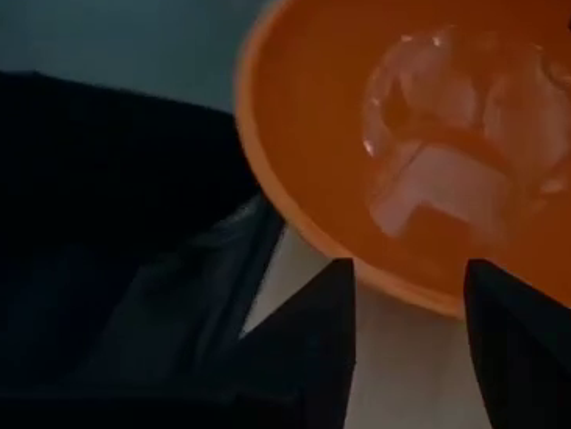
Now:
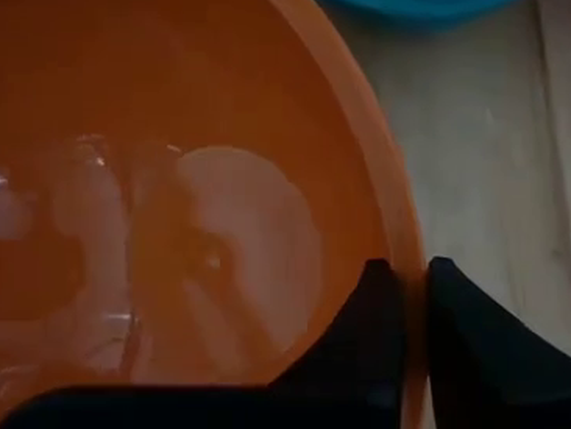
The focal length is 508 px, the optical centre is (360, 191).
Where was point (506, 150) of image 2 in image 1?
out of view
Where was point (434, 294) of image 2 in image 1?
on the gripper
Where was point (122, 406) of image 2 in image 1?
on the gripper
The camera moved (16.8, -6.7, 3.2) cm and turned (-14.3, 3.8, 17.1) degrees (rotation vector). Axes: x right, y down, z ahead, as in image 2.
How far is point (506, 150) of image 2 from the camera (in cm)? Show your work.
Same point in image 1: out of view, so can't triangulate
Estimated depth ≈ 26.6 cm
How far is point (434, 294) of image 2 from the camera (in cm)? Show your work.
Same point in image 1: it moves with the camera, so can't triangulate
Estimated depth ≈ 8.8 cm
